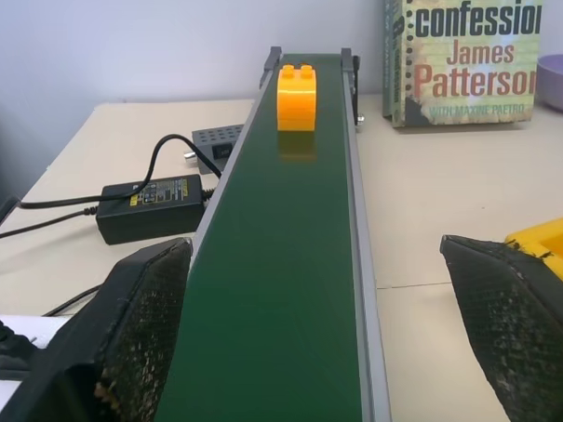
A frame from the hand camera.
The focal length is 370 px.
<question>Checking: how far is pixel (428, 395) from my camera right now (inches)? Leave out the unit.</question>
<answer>7.9</answer>
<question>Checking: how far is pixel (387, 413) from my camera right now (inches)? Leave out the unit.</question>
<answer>5.0</answer>
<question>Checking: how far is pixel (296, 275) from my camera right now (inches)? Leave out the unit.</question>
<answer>7.1</answer>
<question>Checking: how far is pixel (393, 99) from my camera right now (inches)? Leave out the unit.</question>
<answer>18.6</answer>
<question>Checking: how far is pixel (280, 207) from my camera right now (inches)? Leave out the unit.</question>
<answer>9.0</answer>
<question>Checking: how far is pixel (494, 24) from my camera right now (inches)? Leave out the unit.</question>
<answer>17.0</answer>
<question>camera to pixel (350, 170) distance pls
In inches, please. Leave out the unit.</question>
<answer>10.3</answer>
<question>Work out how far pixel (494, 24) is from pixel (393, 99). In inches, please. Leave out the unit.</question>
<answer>5.6</answer>
